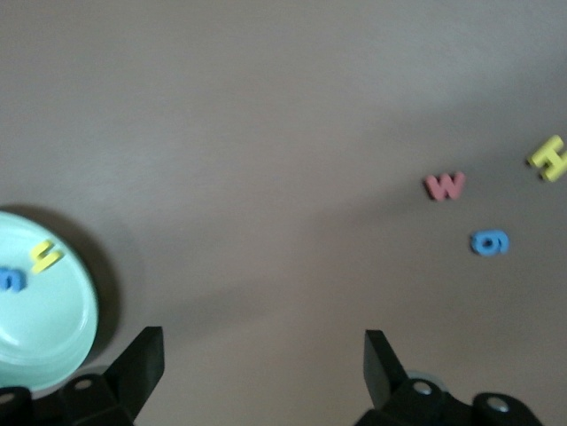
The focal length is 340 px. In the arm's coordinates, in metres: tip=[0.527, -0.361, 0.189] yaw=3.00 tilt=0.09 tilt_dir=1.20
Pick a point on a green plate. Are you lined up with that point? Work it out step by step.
Green plate: at (48, 319)
Spot straight below the gripper: (280, 243)
Offset right in the image ~ -0.256 m
Offset up in the image ~ -0.081 m
Image right, in the arm's axes = (cos(yaw), sin(yaw)) = (cos(3.00), sin(3.00)) = (-0.990, 0.141)
Image up, in the arm's axes = (-sin(yaw), cos(yaw)) = (-0.141, -0.990)
Move = offset right * image right + offset up * image up = -0.256 * (-0.990, 0.141) + (-0.081) * (-0.141, -0.990) = (0.265, 0.044) m
New position = tip + move = (0.527, -0.361) + (0.265, 0.044) = (0.792, -0.317) m
Distance to move = sqrt(0.265**2 + 0.044**2) = 0.269 m
Lined up (within 0.02 m)? 0.269 >= 0.02, so no
